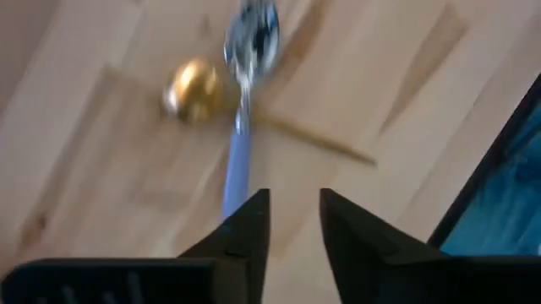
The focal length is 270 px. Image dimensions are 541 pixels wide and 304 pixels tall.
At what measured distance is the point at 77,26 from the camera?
0.482 ft

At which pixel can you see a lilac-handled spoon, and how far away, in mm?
(241, 127), 183 mm

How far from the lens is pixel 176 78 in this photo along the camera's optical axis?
6.55 inches

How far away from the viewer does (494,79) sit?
240 millimetres

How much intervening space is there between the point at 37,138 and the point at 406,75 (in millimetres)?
251

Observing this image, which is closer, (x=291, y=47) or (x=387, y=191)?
(x=291, y=47)

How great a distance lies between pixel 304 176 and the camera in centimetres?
21.0

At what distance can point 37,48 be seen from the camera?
14.4 cm

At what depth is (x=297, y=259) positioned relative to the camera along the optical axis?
0.228 m

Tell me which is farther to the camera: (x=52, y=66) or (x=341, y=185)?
(x=341, y=185)

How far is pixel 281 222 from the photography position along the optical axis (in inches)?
8.45

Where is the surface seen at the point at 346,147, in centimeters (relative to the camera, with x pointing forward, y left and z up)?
(21.4, -5.8, 0.6)

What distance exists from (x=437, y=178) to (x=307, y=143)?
13.8cm

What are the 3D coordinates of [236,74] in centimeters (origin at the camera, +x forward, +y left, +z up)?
(17.7, 2.3, 5.2)

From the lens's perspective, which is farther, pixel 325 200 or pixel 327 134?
pixel 327 134

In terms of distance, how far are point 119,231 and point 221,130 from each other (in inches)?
3.76

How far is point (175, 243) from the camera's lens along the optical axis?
19.4 cm

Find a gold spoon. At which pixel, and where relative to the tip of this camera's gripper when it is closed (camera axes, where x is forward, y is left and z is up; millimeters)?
(196,89), offset (61, 57, 60)

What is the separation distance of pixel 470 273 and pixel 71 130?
0.191 meters
